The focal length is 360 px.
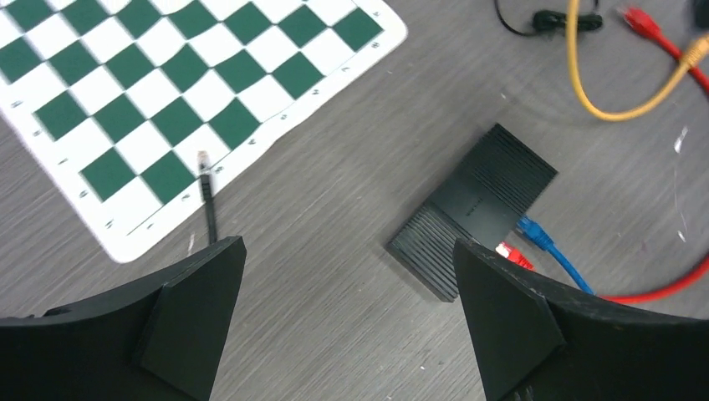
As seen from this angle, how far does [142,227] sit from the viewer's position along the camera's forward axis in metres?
0.303

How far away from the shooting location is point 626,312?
0.073 metres

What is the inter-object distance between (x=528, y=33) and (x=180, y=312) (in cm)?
38.2

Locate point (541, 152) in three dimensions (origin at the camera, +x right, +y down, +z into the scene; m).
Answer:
(0.168, -0.044, 0.323)

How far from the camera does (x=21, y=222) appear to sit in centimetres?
30.3

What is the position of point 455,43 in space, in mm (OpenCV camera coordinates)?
(96, -150, 343)

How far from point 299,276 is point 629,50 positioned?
1.236 feet

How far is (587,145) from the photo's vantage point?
32.5 cm

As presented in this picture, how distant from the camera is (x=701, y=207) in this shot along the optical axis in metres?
0.315

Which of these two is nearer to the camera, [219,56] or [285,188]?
[285,188]

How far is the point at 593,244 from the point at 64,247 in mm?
447

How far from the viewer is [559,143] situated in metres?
0.325

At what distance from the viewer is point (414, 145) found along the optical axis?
32.2cm

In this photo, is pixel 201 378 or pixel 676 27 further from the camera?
pixel 676 27

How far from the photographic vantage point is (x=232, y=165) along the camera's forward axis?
1.033ft

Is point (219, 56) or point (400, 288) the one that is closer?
point (400, 288)

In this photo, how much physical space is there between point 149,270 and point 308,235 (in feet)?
0.440
